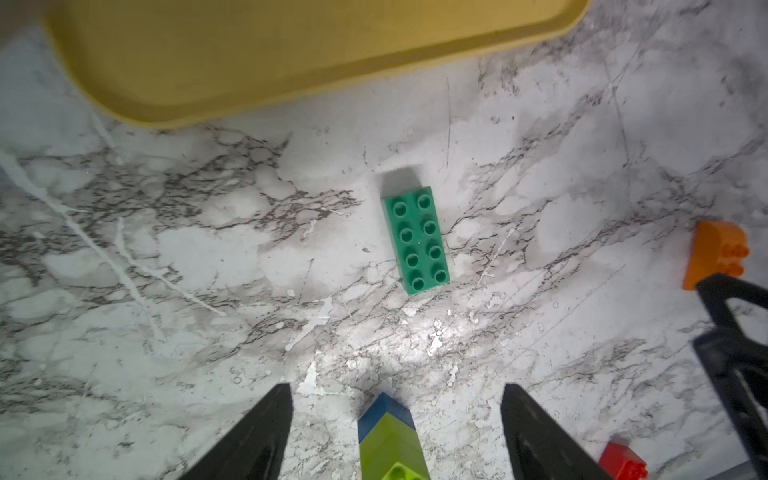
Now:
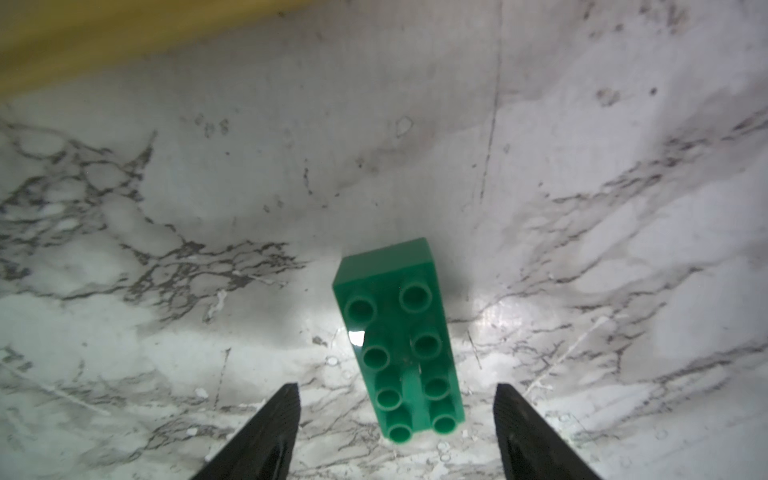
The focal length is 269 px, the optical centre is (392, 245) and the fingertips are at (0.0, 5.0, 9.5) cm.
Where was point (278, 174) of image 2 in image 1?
[350, 153]
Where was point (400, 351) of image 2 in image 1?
[415, 237]
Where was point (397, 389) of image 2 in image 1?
[416, 255]
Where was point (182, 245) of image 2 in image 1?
[295, 193]
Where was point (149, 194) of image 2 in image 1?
[282, 164]
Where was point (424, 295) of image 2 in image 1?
[428, 200]
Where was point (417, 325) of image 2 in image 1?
[423, 221]
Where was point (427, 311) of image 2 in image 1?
[430, 209]
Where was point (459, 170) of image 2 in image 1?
[436, 152]
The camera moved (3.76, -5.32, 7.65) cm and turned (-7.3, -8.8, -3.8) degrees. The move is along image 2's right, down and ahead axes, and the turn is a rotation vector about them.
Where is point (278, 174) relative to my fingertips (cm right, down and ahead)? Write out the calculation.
Same point in image 1: (350, 153)
Lens distortion: small
With the camera's turn undone = (350, 153) rotated by (7.3, 8.8, 3.8) degrees = (398, 113)
Parallax in x = 398 - 278 = 120 px
Pixels from centre = 398 - 392 = 6 px
Depth = (focal length * move right - pixels from centre * move ahead) / parallax = (269 * 3.76 - 6 * 7.65) / 120 = (1011.44 - 45.9) / 120 = 965.54 / 120 = 8.0 cm
Right of the camera = (x - centre x) * depth / focal length = (278 - 392) * 8.0 / 269 = -3.4 cm
Down from the camera = (y - centre y) * depth / focal length = (174 - 245) * 8.0 / 269 = -2.1 cm
From the fingertips = (right, down, depth) - fingertips = (-3.4, -2.1, 8.0) - (0.0, 5.0, 9.5) = (-3.4, -7.1, -1.5) cm
Would closing now pinch that exact spot? no
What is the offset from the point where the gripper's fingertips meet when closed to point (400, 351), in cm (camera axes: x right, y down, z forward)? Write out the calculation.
Same point in image 1: (415, 237)
Lens distortion: small
With the camera's turn undone = (415, 237) rotated by (7.3, 8.8, 3.8) degrees = (460, 205)
Parallax in y = 205 - 351 = -146 px
Pixels from centre = 205 - 245 = -40 px
Depth = (focal length * move down - pixels from centre * move ahead) / parallax = (269 * (-5.32) - (-40) * 7.65) / (-146) = (-1431.08 - (-306)) / (-146) = -1125.08 / (-146) = 7.7 cm
Right of the camera: about 0.2 cm
Down from the camera: about 2.8 cm
From the fingertips = (right, down, depth) - fingertips = (0.2, 2.8, 7.7) - (0.0, 5.0, 9.5) = (0.2, -2.2, -1.8) cm
Would closing now pinch that exact spot? no
